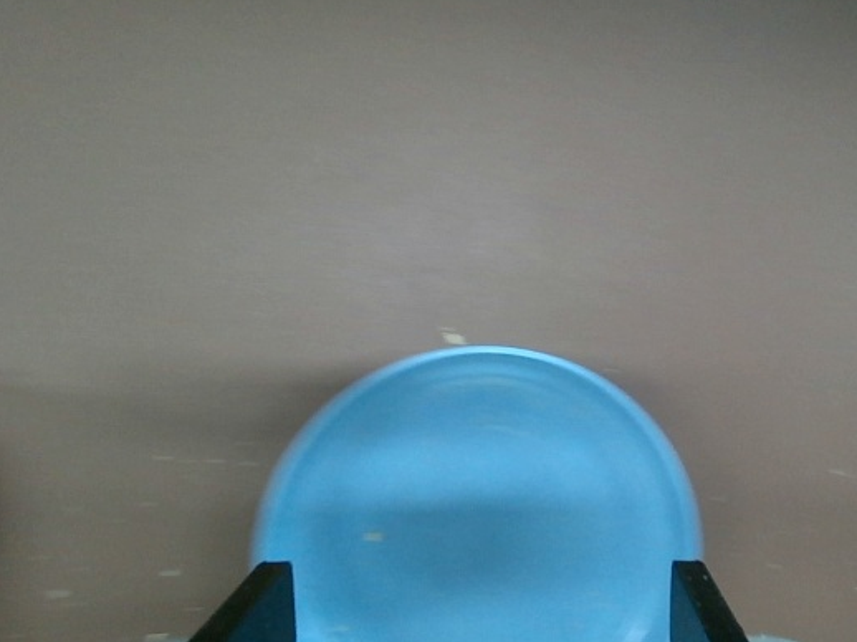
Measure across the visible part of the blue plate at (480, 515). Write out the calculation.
Physical size ≈ 20.2 cm
Edges: (255, 535), (699, 535)
Size in pixels = 699 − 255 = 444 px
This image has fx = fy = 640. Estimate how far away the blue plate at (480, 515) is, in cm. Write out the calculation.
Distance = focal length × physical size / size in pixels = 640 × 20.2 / 444 = 29.1 cm
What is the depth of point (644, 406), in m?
0.326
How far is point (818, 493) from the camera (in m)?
0.341
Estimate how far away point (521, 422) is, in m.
0.308
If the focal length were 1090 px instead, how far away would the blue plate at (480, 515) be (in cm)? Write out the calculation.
Distance = focal length × physical size / size in pixels = 1090 × 20.2 / 444 = 49.6 cm
